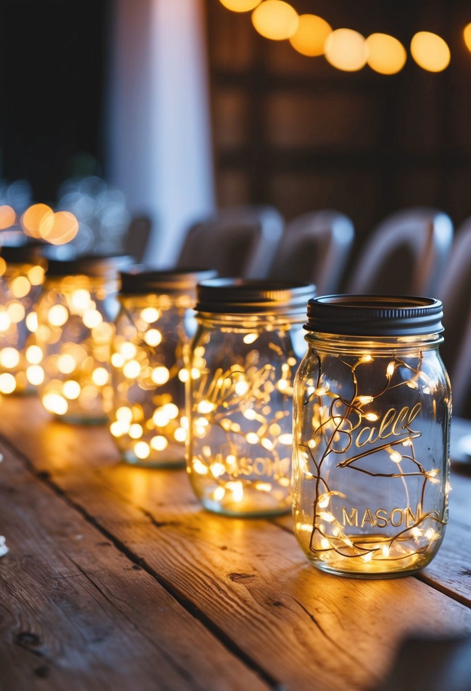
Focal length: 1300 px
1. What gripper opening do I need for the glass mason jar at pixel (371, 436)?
8.0 centimeters
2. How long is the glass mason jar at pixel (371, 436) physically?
14.4 centimeters
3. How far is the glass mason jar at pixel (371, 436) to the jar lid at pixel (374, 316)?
6.9 centimeters
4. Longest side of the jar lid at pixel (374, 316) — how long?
6.7 centimeters
